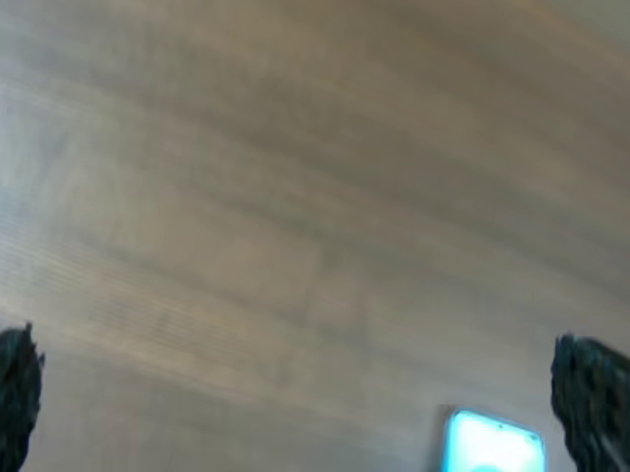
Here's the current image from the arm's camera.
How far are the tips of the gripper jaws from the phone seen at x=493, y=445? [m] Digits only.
0.309
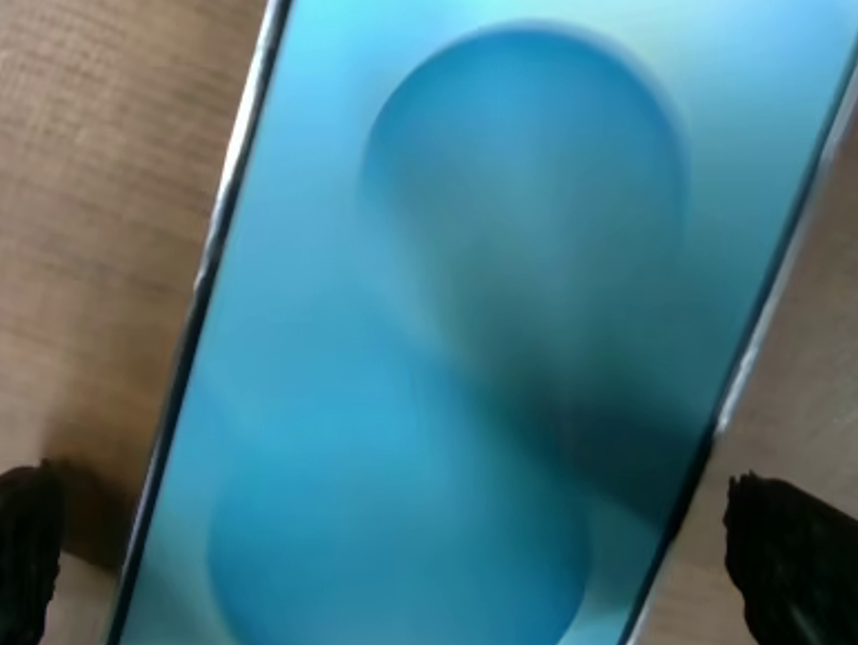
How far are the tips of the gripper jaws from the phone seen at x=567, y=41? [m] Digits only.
0.063
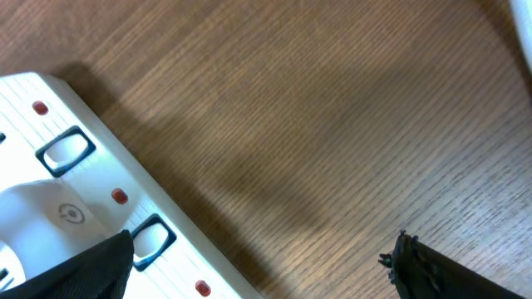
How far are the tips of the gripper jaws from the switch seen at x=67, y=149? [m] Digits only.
0.095
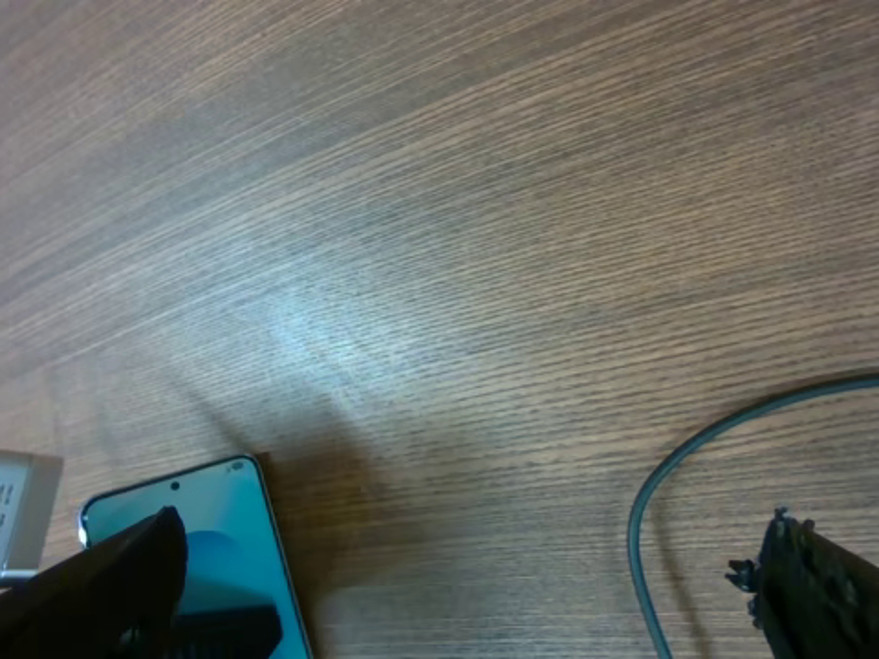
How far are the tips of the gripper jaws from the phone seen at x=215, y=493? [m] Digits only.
0.188
